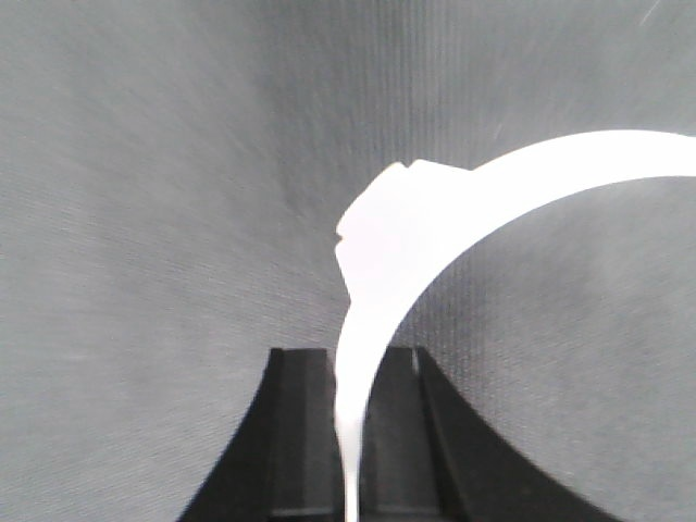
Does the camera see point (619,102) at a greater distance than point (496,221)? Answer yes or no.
yes
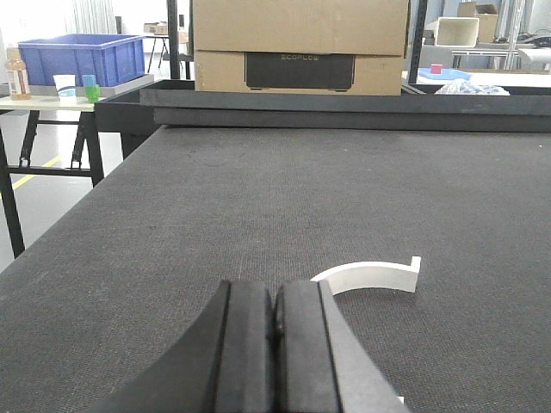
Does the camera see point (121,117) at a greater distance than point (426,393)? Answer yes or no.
yes
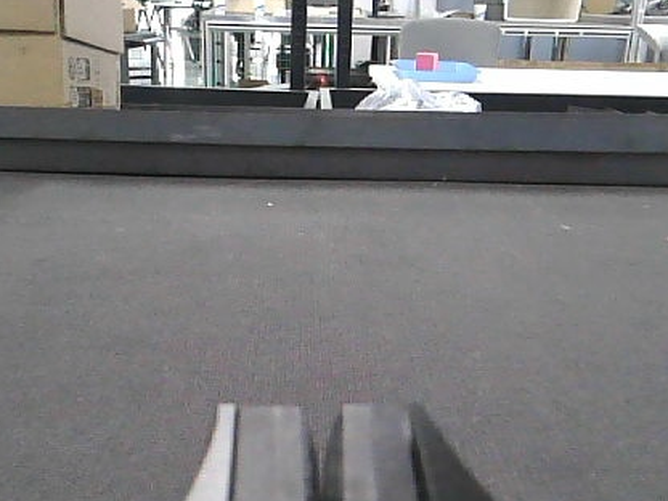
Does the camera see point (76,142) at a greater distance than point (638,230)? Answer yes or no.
yes
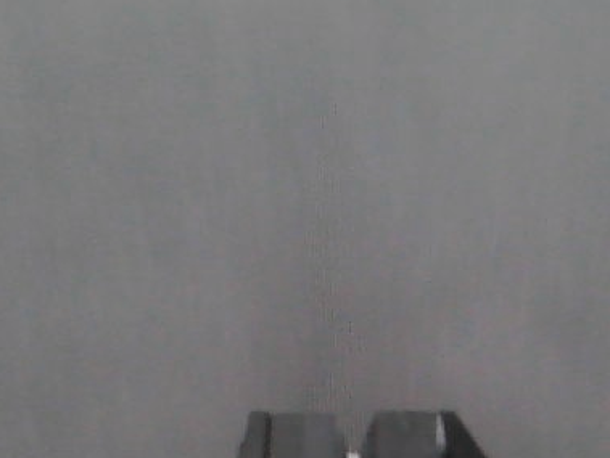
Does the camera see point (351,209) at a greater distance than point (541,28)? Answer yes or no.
no
